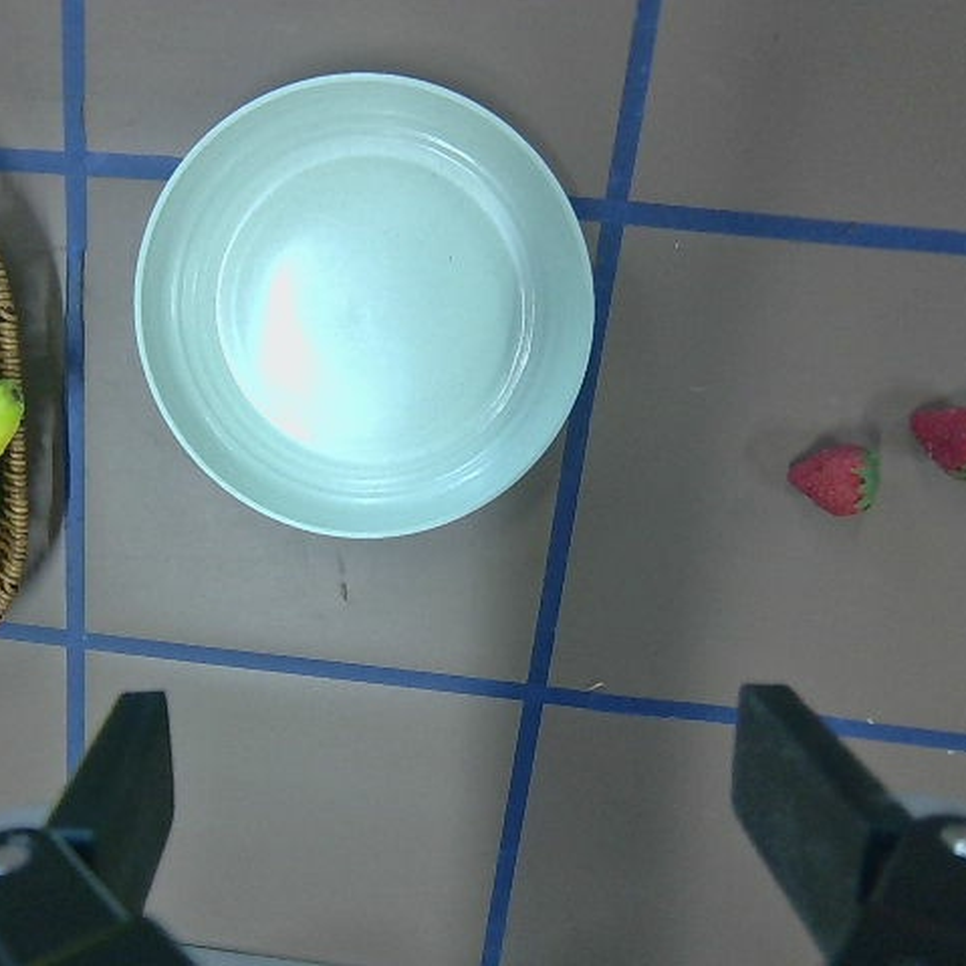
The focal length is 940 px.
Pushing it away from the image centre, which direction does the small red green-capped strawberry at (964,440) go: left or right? Right
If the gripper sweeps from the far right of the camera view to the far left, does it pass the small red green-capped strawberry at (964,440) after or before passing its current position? Before
